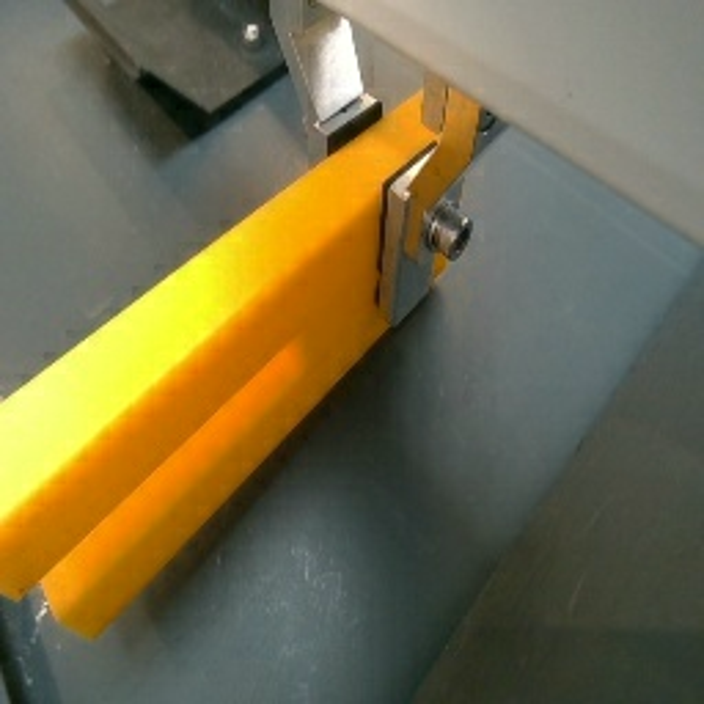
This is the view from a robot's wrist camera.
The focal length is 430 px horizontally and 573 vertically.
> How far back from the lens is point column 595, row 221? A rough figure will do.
The depth of point column 595, row 221 is 19 centimeters.
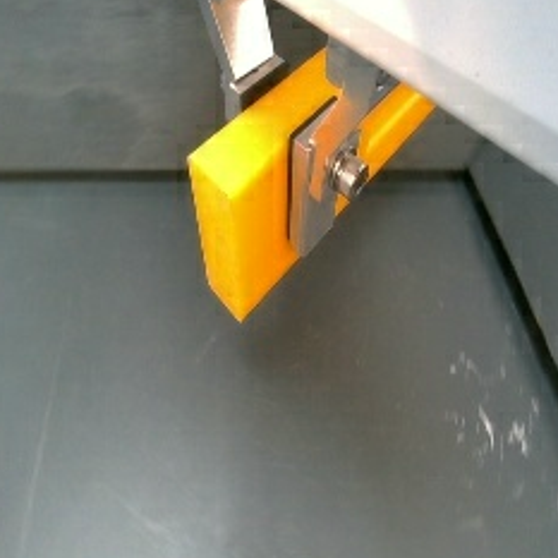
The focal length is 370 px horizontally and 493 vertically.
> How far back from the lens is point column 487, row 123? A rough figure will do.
The depth of point column 487, row 123 is 7 centimeters.
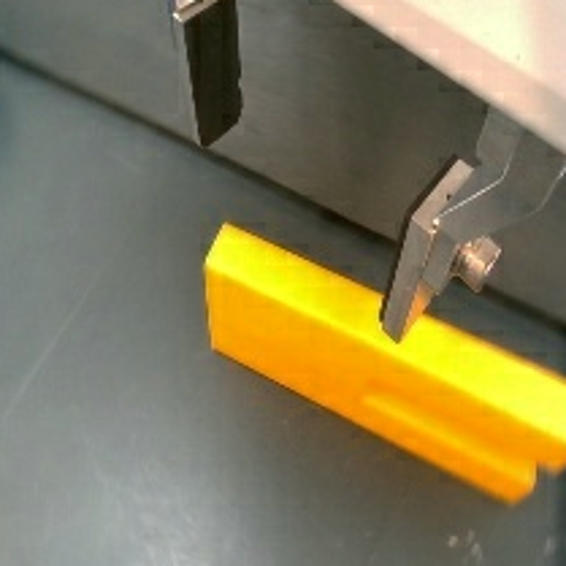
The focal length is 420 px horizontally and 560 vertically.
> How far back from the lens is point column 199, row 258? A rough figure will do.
The depth of point column 199, row 258 is 24 centimeters.
